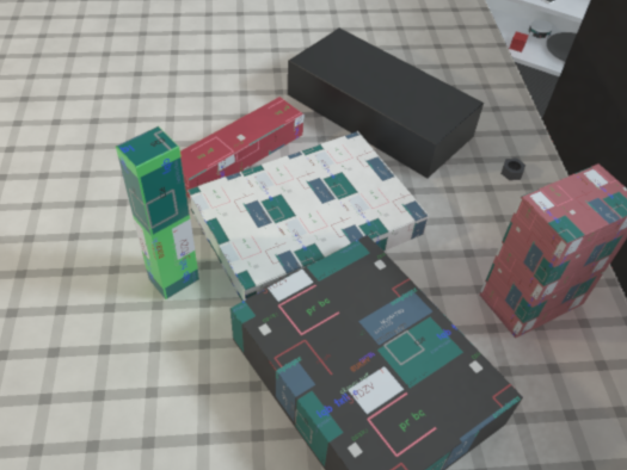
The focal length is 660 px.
1. How much depth separates the box at <372, 375> from the book at <303, 211>? Reply in plain English.
Estimated 155 millimetres.
2. From the camera, how far is the nut at <515, 166>? Reply in plain English.
Roughly 845 millimetres from the viewpoint.
3. Is point <296, 322> further away from the camera than point <198, 113>?
no
4. Farther one, point <343, 174> or point <149, 172>? Reply in plain English.
Point <343, 174>, it's more distant.
5. Is the separation between point <184, 412> and the camera under 250 millimetres?
no
6. For point <511, 173> and point <240, 283>, whose distance to the camera is larger? Reply in plain English.
Point <511, 173> is farther.
